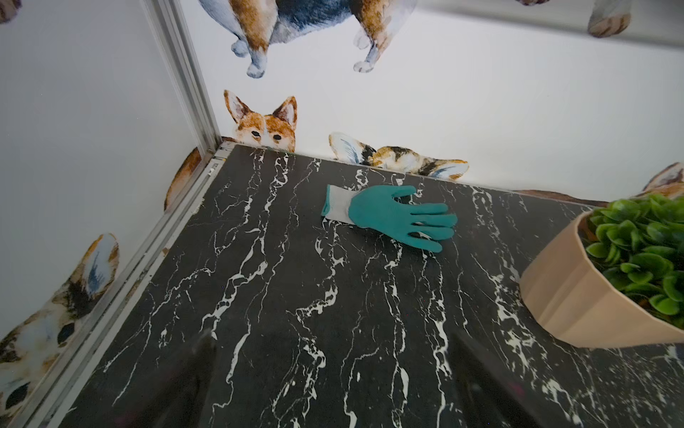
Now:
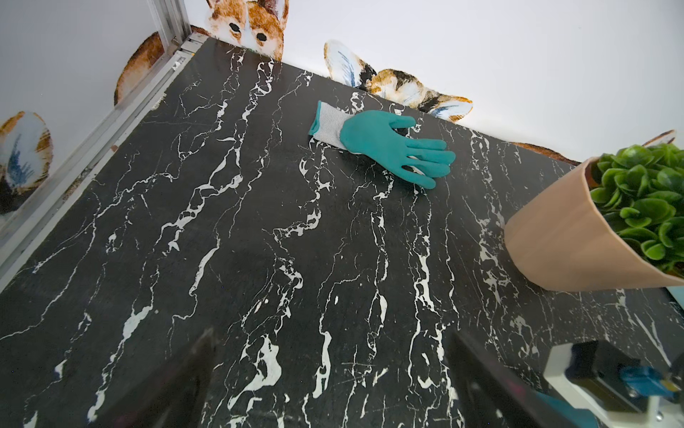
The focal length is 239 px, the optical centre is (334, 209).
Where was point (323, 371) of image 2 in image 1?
out of view
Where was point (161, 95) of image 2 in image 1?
[200, 200]
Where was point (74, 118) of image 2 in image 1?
[135, 229]
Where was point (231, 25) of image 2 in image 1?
[253, 132]
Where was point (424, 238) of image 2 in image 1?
[438, 302]
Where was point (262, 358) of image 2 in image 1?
out of view
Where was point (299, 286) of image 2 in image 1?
[323, 365]
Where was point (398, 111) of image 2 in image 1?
[399, 181]
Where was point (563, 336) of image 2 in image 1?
[608, 401]
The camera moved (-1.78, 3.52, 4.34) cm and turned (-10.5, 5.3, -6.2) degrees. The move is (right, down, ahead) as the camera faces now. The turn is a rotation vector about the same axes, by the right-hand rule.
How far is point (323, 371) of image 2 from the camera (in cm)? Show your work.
In image 1: out of view, so can't triangulate
Depth ≈ 22.9 cm
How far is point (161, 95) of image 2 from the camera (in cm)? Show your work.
In image 1: (200, 200)
Lens distortion: small, but non-square pixels can throw off triangulation
Depth ≈ 33.3 cm
